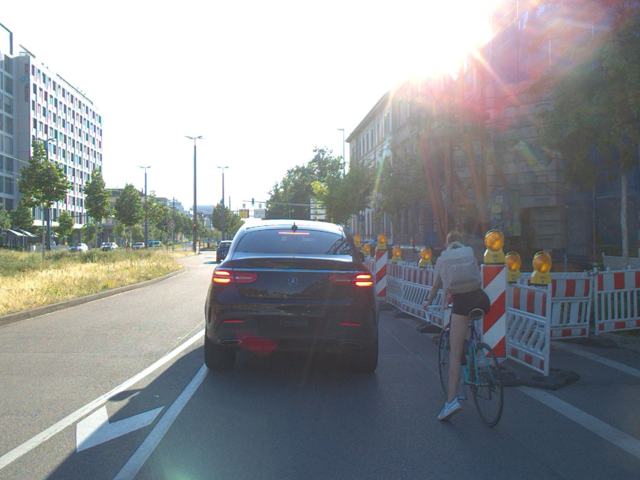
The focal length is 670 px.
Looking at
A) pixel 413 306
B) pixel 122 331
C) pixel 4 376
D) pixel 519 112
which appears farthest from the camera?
pixel 519 112

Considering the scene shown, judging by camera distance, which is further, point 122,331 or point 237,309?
point 122,331

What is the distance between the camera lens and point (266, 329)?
22.8ft

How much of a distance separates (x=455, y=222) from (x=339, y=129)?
132ft

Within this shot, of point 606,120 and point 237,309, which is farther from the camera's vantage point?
point 606,120

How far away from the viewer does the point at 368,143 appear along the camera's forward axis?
206ft

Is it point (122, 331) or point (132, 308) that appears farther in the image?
point (132, 308)

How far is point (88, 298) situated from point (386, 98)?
3960 centimetres

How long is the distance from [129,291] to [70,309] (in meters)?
4.80

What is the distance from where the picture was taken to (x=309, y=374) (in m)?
7.34

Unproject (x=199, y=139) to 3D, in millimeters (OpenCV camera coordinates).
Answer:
(-13466, -10614, 73784)

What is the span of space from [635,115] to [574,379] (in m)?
5.65

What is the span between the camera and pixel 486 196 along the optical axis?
51.3 feet

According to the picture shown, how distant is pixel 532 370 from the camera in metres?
8.01

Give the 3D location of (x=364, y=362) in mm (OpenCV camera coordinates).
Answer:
(516, 1353, 7705)

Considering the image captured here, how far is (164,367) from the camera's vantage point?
7.92 m

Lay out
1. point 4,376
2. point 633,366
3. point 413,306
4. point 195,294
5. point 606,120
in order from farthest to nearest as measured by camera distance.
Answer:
point 195,294 > point 413,306 > point 606,120 > point 633,366 > point 4,376

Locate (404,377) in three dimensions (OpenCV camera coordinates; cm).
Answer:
(97, 150, 767)

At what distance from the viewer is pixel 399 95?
4941 cm

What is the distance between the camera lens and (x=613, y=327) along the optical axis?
1051cm

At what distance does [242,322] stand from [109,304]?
349 inches

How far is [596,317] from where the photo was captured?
1176 cm

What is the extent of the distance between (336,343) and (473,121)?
9267 mm
